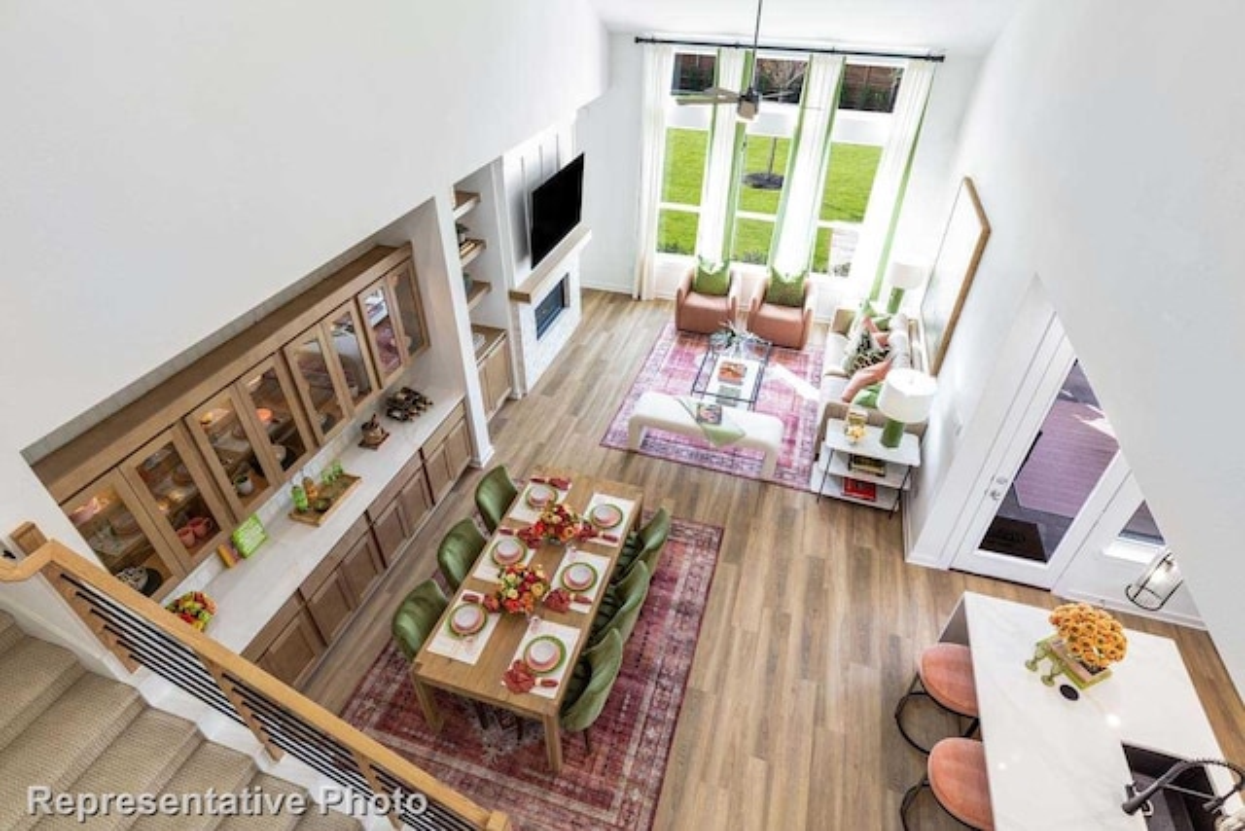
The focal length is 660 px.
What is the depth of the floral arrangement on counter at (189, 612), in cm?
343.8
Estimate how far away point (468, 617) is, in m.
3.879
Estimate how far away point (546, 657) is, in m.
3.729
